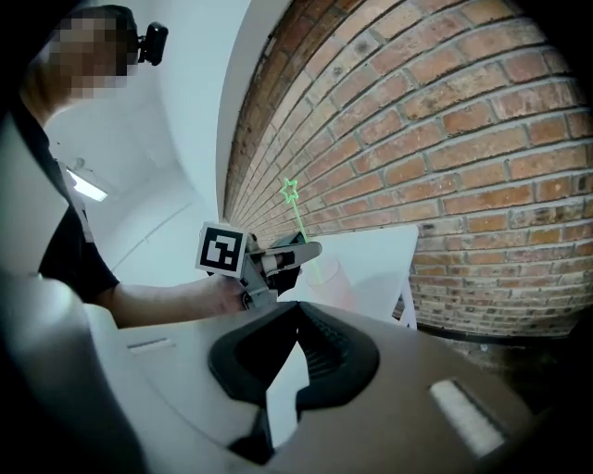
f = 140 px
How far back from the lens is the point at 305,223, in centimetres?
73.7 centimetres
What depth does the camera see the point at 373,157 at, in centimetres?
31.1 centimetres
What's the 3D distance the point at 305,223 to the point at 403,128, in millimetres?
580 millimetres
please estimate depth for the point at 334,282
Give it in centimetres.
24.9 centimetres
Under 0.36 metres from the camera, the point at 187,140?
no
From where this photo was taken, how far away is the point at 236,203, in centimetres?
141.1 centimetres
